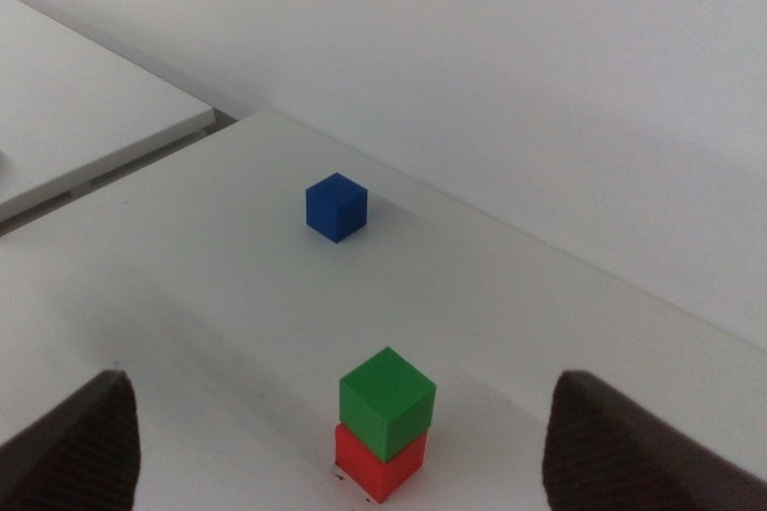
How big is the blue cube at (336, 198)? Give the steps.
Physical span ~ 7.7 cm
Endpoints: (336, 174), (336, 241)
Apparent span = 241 - 174 = 67 px
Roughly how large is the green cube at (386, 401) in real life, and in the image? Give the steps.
Physical span ~ 6.7 cm
Endpoints: (354, 434), (418, 370)
Apparent span = sqrt((418 - 354)**2 + (434 - 370)**2) = 91 px
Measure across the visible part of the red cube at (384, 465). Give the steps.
Physical span ~ 6.3 cm
Endpoints: (336, 460), (416, 469)
Apparent span = sqrt((416 - 336)**2 + (469 - 460)**2) = 81 px
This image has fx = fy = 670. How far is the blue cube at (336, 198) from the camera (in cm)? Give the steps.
Distance = focal length * physical span / apparent span = 670 * 7.7 / 67 = 77.0 cm
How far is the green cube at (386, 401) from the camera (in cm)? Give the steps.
Distance = focal length * physical span / apparent span = 670 * 6.7 / 91 = 49.3 cm
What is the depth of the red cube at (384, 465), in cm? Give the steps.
Distance = focal length * physical span / apparent span = 670 * 6.3 / 81 = 52.1 cm
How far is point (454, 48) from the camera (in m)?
0.719
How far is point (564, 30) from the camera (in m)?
0.625
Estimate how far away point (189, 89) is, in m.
1.130
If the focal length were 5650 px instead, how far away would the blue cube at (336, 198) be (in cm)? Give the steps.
Distance = focal length * physical span / apparent span = 5650 * 7.7 / 67 = 649.3 cm
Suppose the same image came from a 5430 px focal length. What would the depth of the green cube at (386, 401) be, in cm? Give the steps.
Distance = focal length * physical span / apparent span = 5430 * 6.7 / 91 = 399.8 cm
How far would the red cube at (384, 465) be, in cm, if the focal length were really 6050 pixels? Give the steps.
Distance = focal length * physical span / apparent span = 6050 * 6.3 / 81 = 470.6 cm
